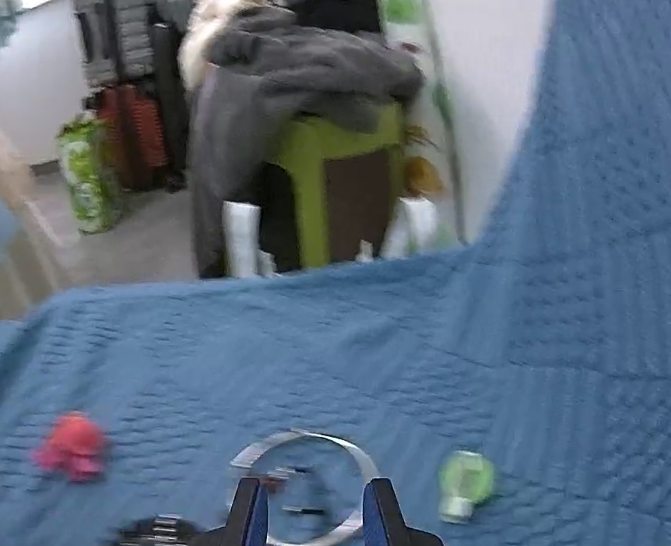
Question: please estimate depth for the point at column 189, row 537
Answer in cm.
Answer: About 17.1 cm

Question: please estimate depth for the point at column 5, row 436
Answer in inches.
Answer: About 8.5 in

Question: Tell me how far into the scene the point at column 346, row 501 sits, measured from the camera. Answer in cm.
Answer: About 19.6 cm

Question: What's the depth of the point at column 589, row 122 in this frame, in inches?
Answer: About 8.7 in

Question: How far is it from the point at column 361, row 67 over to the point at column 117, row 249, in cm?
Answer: About 101.4 cm

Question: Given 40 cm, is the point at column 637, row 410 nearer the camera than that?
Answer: Yep

